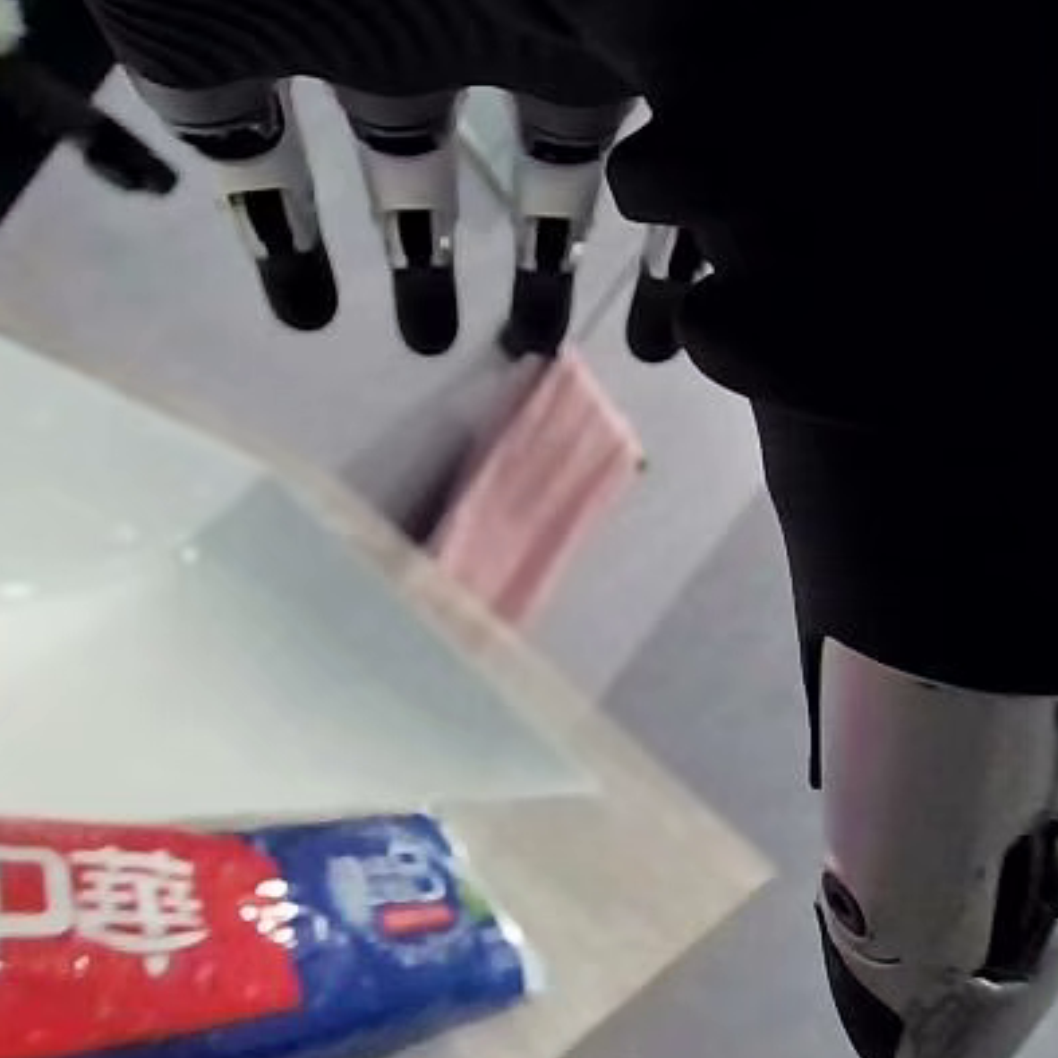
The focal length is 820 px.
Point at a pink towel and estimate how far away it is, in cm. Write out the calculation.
Position in the image: (562, 463)
Endpoints: (489, 449), (594, 525)
Apparent size = sqrt((594 - 489)**2 + (525 - 449)**2) = 130 px
Physical size ~ 14.5 cm
Depth = focal length * physical size / apparent size = 820 * 14.5 / 130 = 91.5 cm
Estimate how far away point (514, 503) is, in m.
0.86
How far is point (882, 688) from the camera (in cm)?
7.5
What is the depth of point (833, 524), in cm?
7.0
